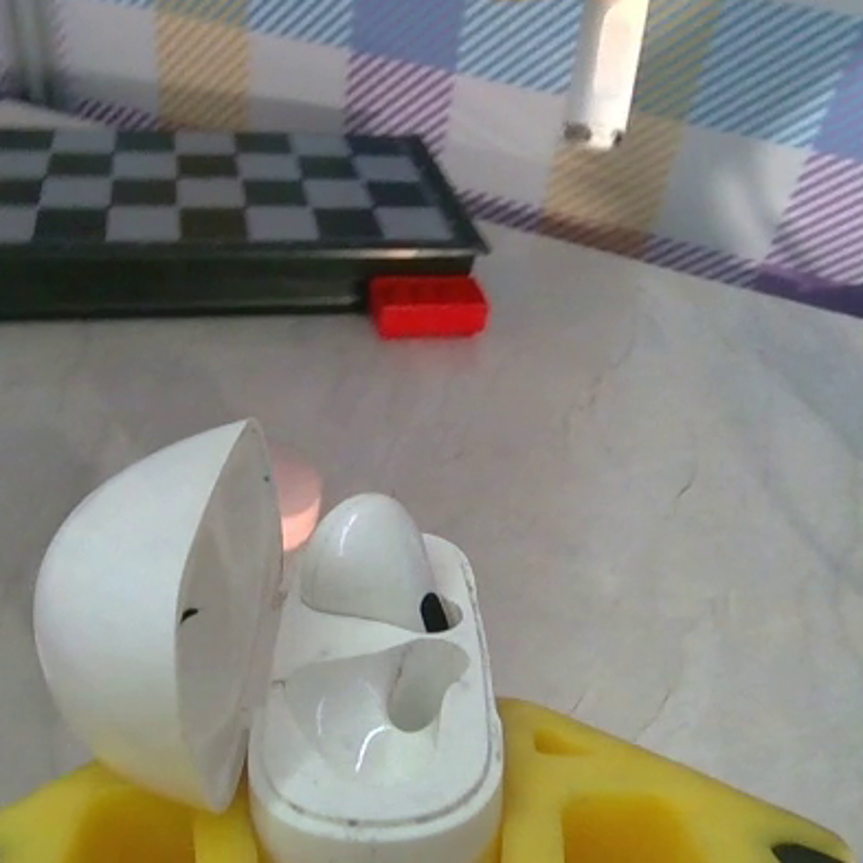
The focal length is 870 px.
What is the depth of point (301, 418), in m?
0.437
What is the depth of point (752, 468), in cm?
44.2
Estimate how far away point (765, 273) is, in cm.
66.1
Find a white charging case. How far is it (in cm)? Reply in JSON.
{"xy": [365, 719], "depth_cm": 6.8}
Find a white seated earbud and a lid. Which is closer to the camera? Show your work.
White seated earbud: at (365, 569), depth ≈ 8.3 cm
Lid: at (159, 572), depth ≈ 6.1 cm
Comparison: 6.1 < 8.3
Closer: lid
